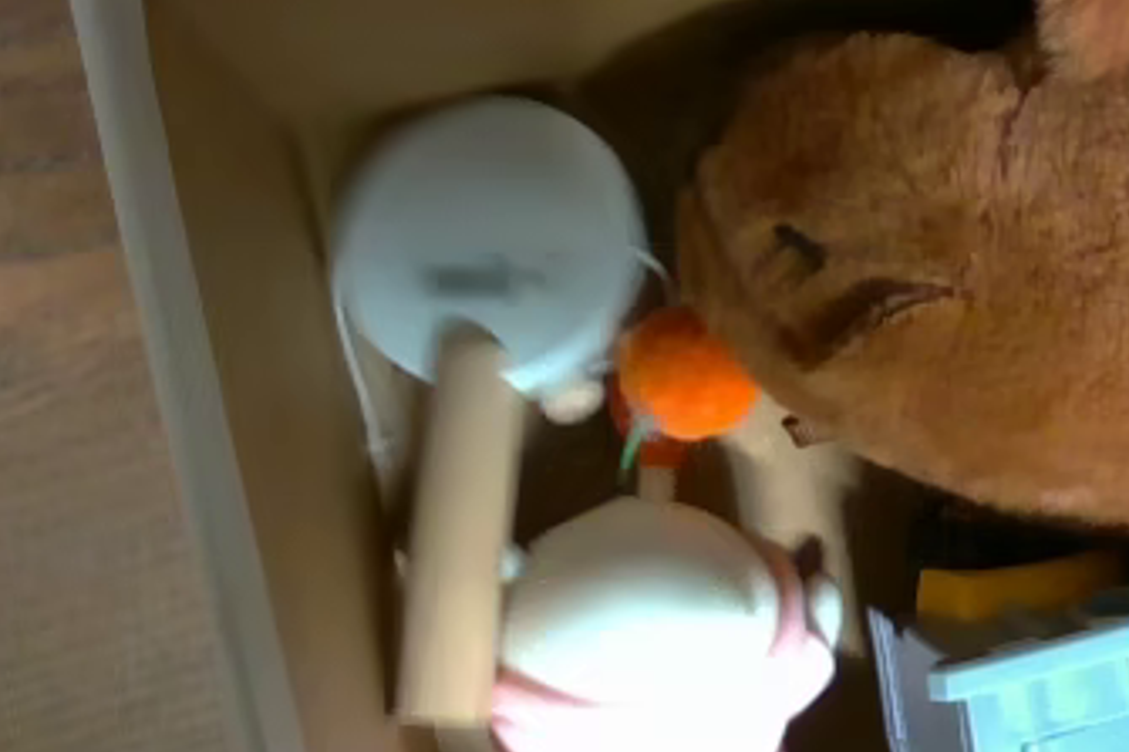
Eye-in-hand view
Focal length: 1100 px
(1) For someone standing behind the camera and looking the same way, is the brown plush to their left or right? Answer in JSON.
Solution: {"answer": "right"}
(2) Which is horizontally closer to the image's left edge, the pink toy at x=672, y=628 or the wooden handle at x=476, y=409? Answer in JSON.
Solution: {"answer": "the wooden handle"}
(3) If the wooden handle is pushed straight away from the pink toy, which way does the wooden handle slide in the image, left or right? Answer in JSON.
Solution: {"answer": "left"}
